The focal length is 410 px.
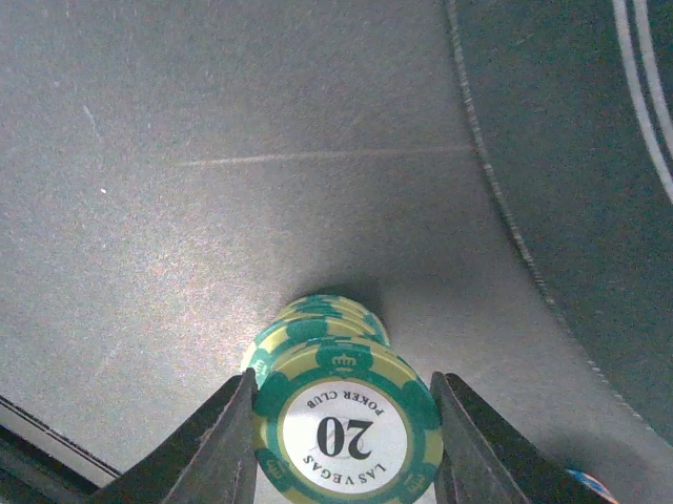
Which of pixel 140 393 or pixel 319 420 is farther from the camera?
pixel 140 393

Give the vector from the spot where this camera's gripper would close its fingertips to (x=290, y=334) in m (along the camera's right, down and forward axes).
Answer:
(-0.013, -0.012, 0.011)

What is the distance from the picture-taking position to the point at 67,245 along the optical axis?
0.138m

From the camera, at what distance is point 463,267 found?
0.130 m

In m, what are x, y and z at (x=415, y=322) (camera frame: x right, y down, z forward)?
(0.027, 0.023, 0.135)

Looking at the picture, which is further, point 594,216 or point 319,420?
point 594,216

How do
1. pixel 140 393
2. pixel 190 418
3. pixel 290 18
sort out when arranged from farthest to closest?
1. pixel 140 393
2. pixel 290 18
3. pixel 190 418

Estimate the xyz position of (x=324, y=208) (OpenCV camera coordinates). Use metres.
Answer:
(-0.002, -0.014, 0.130)

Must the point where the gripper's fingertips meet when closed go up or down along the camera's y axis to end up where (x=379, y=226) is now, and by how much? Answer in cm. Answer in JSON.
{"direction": "up", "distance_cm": 4.2}

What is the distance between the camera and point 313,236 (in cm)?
13.2

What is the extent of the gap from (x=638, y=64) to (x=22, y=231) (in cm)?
20.0

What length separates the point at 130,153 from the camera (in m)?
0.131

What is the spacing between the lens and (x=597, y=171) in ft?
0.398

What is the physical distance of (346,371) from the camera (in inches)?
3.39

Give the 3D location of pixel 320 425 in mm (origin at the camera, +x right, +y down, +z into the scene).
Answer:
(-3, 37, 87)

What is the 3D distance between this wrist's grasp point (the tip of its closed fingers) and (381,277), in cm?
4.7

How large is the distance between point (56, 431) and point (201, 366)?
0.210 ft

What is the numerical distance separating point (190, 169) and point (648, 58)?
0.455ft

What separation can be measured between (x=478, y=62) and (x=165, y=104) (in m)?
0.096

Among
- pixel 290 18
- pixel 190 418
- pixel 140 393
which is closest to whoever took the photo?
pixel 190 418

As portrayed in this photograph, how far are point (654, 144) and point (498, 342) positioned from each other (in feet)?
0.245

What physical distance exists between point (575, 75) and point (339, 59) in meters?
0.069

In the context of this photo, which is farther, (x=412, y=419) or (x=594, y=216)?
(x=594, y=216)

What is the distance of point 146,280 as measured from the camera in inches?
5.45

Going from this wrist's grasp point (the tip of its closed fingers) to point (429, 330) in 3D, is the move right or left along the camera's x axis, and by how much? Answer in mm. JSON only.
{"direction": "right", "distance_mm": 29}

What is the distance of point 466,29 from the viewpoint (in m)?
0.118

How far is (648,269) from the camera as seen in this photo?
4.92 inches
